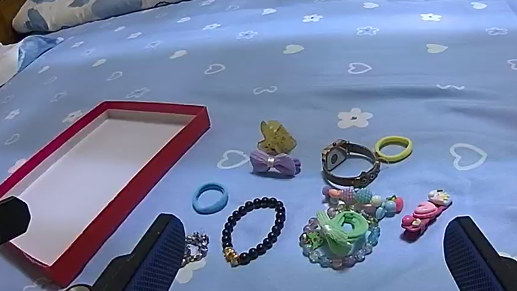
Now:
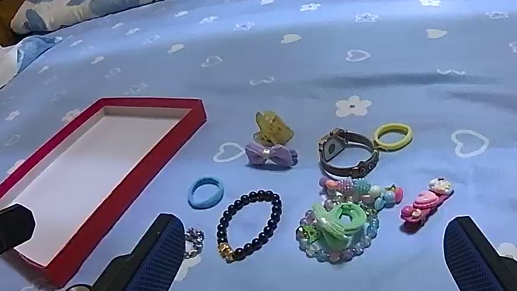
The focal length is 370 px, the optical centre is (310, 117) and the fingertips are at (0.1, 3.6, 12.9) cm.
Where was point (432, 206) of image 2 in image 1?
[431, 216]
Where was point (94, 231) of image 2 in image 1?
[98, 233]
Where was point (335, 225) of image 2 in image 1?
[338, 233]
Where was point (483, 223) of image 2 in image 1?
[483, 224]
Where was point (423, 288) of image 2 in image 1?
out of view
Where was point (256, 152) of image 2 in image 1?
[260, 160]
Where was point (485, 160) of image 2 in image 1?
[482, 173]
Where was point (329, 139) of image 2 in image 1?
[332, 149]
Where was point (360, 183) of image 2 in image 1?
[362, 192]
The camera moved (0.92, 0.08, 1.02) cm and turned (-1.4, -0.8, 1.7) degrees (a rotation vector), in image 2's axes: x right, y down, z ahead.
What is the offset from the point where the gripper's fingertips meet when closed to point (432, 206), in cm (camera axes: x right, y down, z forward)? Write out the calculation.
Match in image 1: (431, 216)
Lens distortion: small
Without the rotation = (431, 216) rotated by (1.4, 0.8, -1.7) degrees = (439, 203)
Disparity in x = 439 - 432 = 7 px, too small to triangulate
Depth: about 26.6 cm
Right of the camera: about 9.3 cm
Down from the camera: about 6.8 cm
Offset = (right, down, depth) - fingertips = (9.3, 6.8, 26.6) - (0.1, 3.6, 12.9) = (9.2, 3.2, 13.7) cm
Would closing now pinch that exact spot? no
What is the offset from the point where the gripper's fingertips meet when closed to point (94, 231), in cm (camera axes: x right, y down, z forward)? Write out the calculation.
Match in image 1: (98, 233)
Lens distortion: too large to triangulate
Depth: about 28.8 cm
Right of the camera: about -20.0 cm
Down from the camera: about 10.5 cm
Offset = (right, down, depth) - fingertips = (-20.0, 10.5, 28.8) - (0.1, 3.6, 12.9) = (-20.1, 6.9, 15.9) cm
Would closing now pinch that exact spot? no
